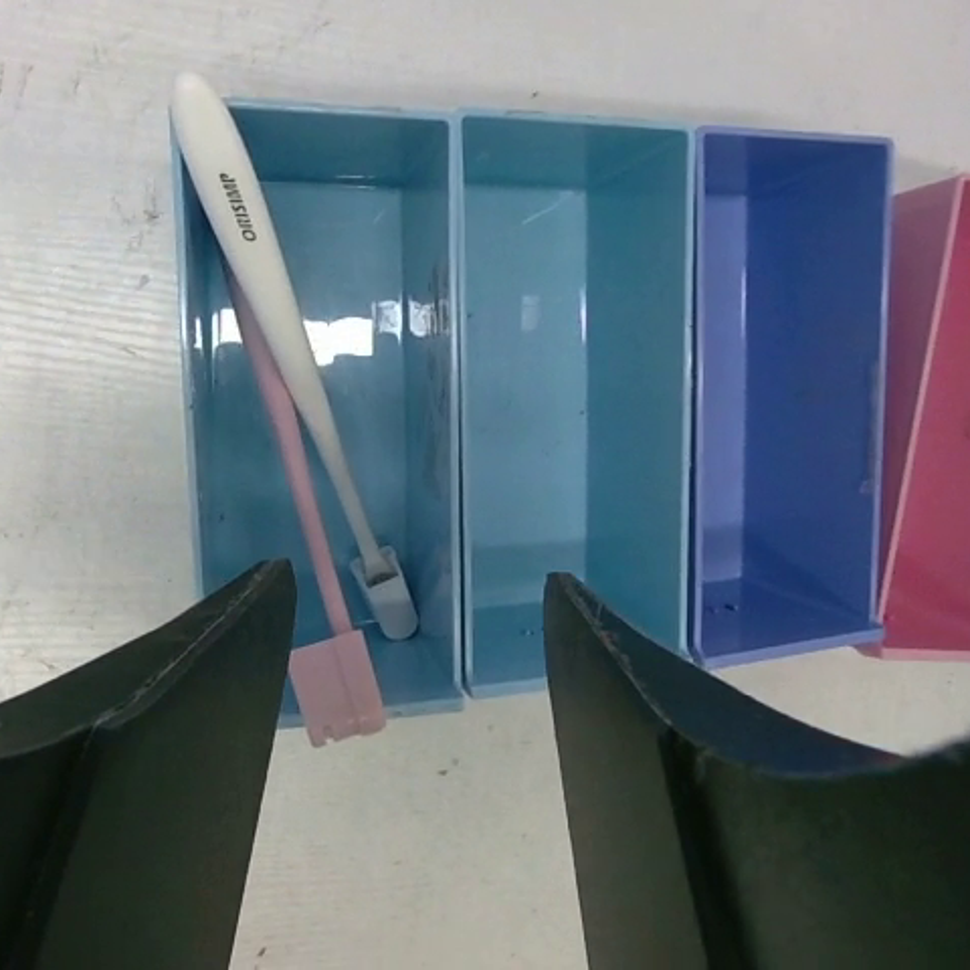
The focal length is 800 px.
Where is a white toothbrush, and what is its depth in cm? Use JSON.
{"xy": [211, 142], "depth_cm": 19.5}
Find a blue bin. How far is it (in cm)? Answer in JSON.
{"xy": [795, 207], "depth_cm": 29.1}
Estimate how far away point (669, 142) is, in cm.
23.8
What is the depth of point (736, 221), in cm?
31.6
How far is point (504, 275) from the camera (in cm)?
29.4
